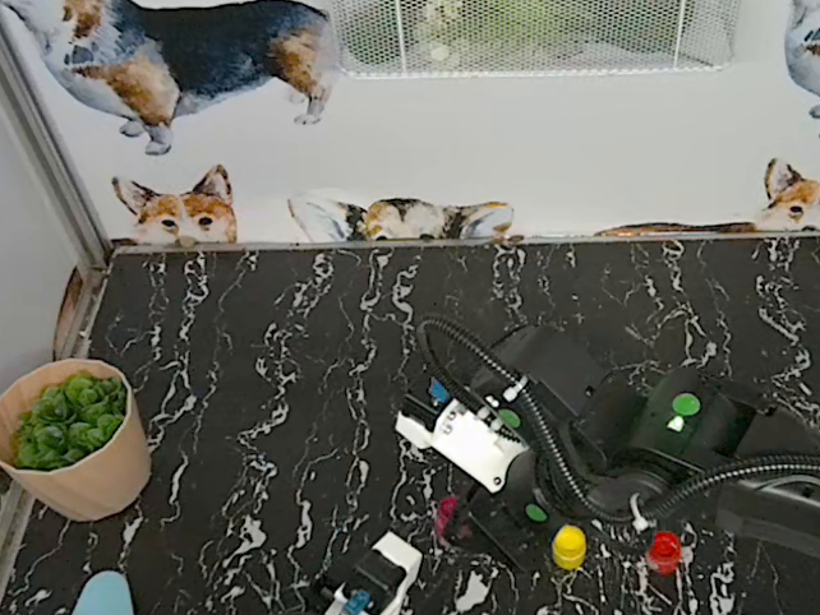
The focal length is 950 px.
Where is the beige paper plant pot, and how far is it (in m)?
(88, 486), 0.905 m
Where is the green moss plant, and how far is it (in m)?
(74, 415), 0.927 m
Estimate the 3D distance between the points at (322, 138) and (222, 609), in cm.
55.9
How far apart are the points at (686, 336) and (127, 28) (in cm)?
72.2
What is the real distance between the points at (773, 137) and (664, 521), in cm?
77.4
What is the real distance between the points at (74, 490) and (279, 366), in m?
0.273
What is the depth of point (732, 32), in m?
0.967
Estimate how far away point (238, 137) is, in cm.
115.9
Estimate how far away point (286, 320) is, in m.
1.164
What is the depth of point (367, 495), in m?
1.009
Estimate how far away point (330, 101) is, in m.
1.131
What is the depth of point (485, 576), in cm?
94.5
